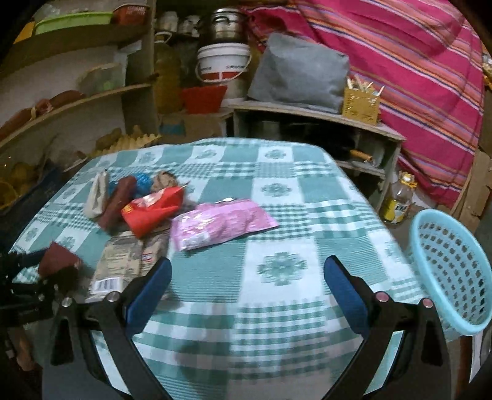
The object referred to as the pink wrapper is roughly 11.8 centimetres long.
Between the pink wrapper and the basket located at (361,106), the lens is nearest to the pink wrapper.
